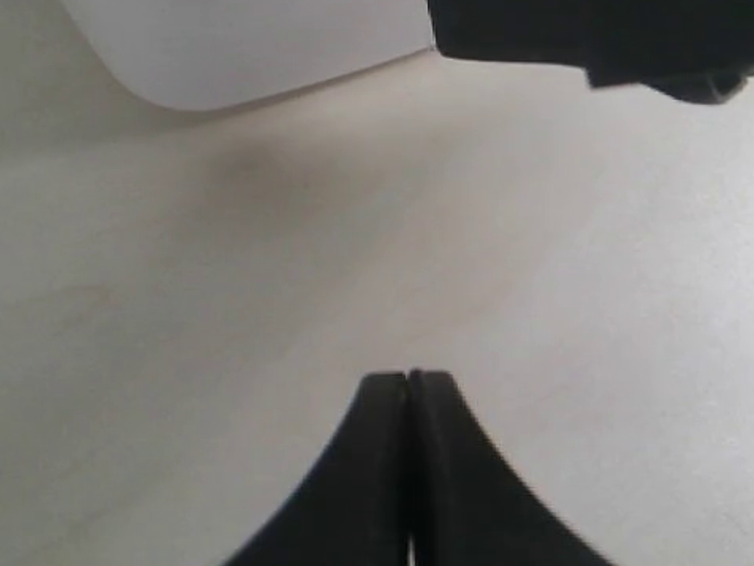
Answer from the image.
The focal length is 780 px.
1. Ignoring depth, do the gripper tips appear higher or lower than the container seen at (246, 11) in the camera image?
In the camera image, the gripper tips appear lower than the container seen at (246, 11).
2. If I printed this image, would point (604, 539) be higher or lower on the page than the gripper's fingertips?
Point (604, 539) is lower in the image.
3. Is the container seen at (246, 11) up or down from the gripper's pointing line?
Shift up.
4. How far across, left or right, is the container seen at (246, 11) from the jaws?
Just about 1.4 inches left.
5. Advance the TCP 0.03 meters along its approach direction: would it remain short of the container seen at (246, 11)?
Yes.
